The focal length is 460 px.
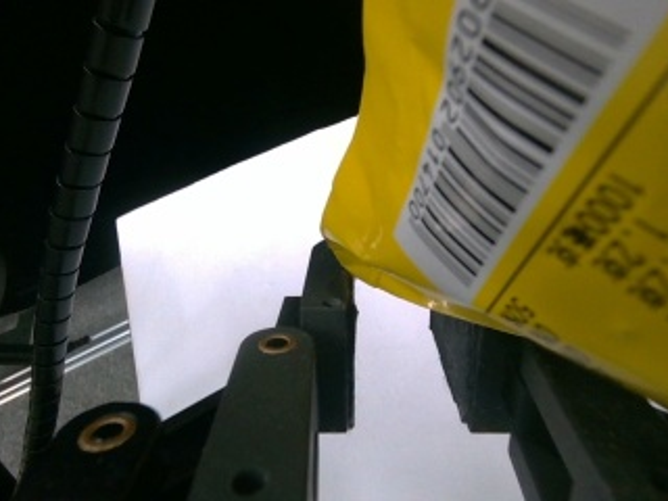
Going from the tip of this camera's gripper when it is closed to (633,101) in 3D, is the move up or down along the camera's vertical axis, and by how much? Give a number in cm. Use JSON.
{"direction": "up", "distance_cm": 1.9}

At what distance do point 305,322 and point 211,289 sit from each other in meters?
0.220

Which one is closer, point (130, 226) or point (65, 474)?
point (65, 474)

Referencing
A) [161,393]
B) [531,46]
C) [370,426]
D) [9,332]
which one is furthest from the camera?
[9,332]

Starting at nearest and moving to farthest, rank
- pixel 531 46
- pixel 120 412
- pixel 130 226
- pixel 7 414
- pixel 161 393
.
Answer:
pixel 531 46, pixel 120 412, pixel 161 393, pixel 130 226, pixel 7 414

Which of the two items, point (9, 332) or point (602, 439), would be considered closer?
point (602, 439)

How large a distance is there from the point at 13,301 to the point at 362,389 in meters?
1.355

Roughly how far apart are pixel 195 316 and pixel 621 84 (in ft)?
0.879

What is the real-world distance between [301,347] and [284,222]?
9.73 inches

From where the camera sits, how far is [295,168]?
35.5 cm

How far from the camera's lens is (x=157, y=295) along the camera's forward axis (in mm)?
298

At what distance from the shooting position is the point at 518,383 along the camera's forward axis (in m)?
0.074

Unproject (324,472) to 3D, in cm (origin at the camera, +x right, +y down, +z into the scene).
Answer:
(-0.4, 9.4, 19.3)

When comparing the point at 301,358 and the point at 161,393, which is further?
the point at 161,393

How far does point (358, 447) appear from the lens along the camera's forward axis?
0.642 ft

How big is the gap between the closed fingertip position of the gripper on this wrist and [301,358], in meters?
0.048

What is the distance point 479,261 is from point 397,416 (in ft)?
0.525

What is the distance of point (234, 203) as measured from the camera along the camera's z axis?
0.345 metres

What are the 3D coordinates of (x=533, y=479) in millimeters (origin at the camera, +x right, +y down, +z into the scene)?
(30, 35, 67)

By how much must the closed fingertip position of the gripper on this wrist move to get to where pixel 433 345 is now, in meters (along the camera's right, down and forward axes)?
(0.034, 0.040, 0.108)

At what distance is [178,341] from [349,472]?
130 millimetres

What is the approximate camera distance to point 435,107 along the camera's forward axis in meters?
0.054

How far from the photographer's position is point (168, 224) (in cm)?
34.9

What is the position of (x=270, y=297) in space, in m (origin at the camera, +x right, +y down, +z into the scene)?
(-0.037, 0.028, 0.271)

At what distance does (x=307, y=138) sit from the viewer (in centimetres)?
37.9

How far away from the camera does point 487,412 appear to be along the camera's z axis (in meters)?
0.080

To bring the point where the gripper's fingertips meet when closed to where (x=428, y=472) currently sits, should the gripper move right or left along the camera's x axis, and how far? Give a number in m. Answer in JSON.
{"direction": "right", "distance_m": 0.023}
